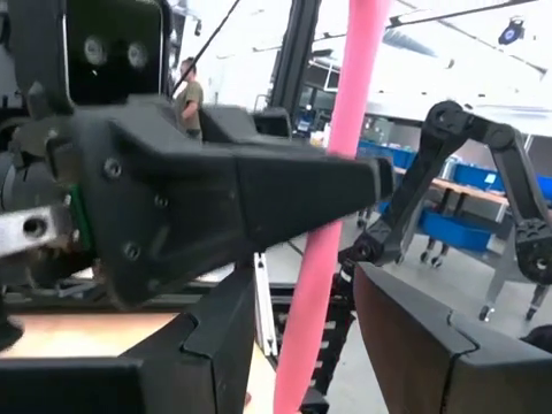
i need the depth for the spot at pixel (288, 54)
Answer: That's 52.2 centimetres.
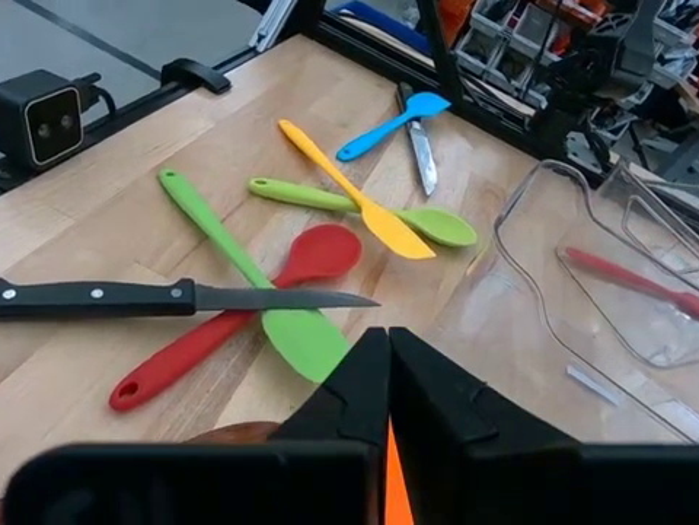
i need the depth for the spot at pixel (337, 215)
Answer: That's 38.7 centimetres.
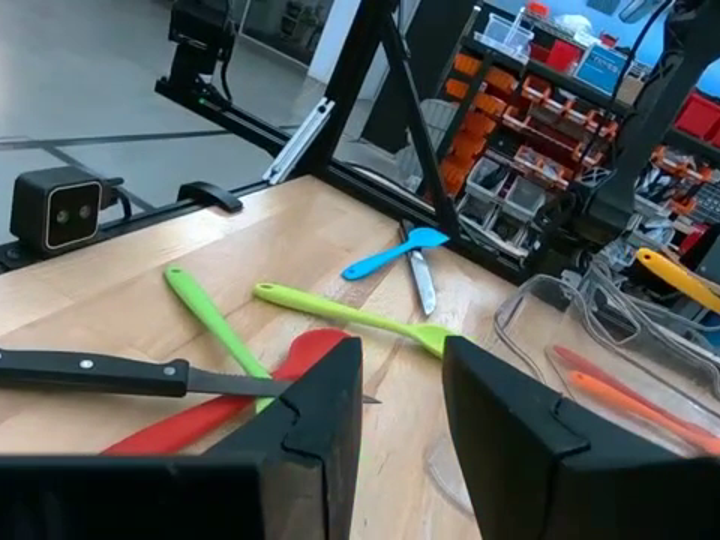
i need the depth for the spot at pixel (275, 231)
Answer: That's 49.4 centimetres.
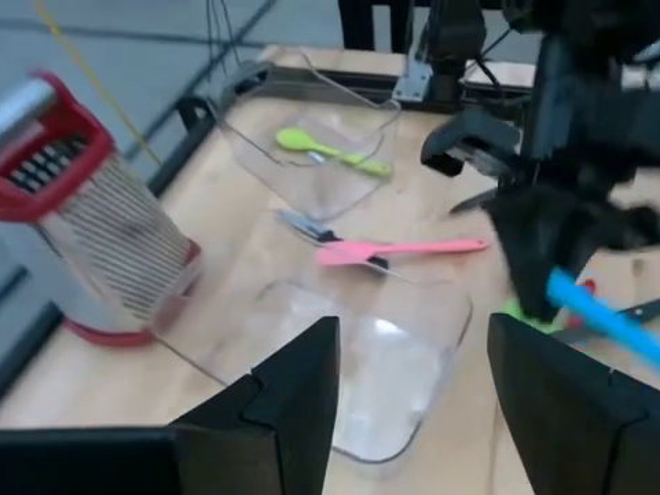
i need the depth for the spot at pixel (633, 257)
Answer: That's 49.2 centimetres.
